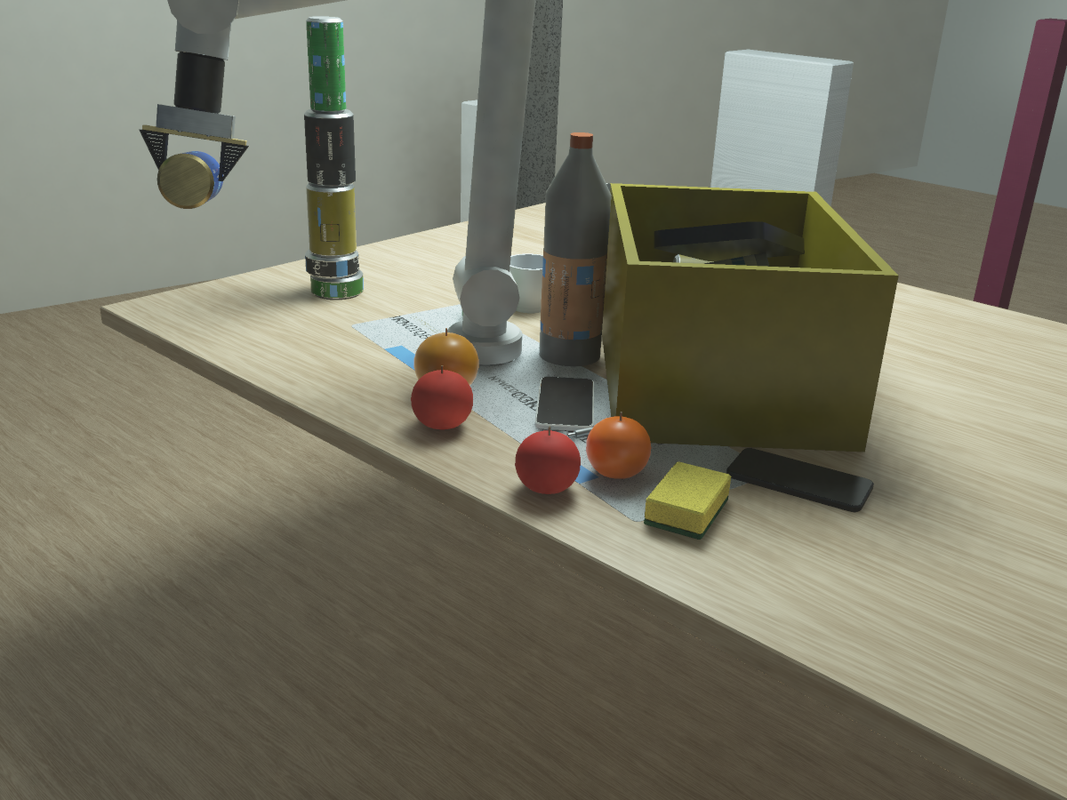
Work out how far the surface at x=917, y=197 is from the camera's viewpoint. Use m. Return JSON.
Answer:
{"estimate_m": 5.17}
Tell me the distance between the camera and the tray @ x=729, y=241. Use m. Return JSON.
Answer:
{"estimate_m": 1.23}
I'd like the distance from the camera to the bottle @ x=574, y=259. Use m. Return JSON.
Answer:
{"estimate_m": 1.38}
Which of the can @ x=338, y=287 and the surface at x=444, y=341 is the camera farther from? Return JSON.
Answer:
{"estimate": "can @ x=338, y=287"}
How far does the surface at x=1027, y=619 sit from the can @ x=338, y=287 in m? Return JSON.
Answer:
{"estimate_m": 1.11}
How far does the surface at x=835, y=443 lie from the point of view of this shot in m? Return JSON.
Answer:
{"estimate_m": 1.23}
